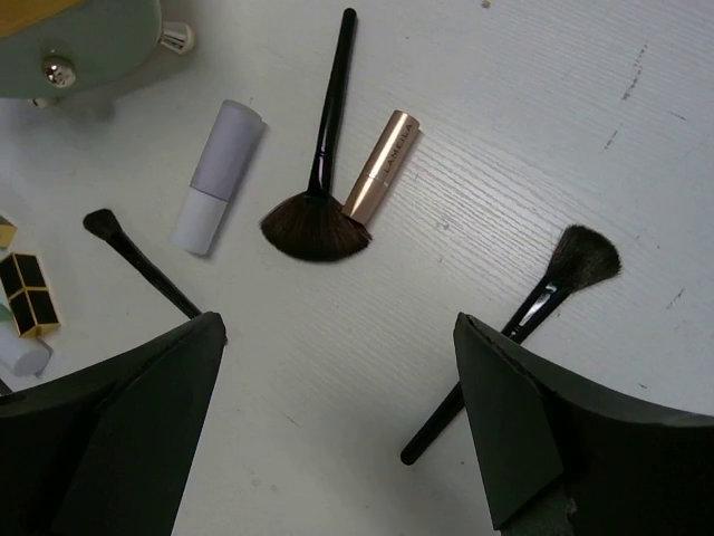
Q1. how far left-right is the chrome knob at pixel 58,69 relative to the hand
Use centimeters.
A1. Left 22.2 centimeters.

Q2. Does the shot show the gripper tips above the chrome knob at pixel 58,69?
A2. No.

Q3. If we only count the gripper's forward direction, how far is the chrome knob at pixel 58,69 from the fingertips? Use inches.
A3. Approximately 9.6 inches.

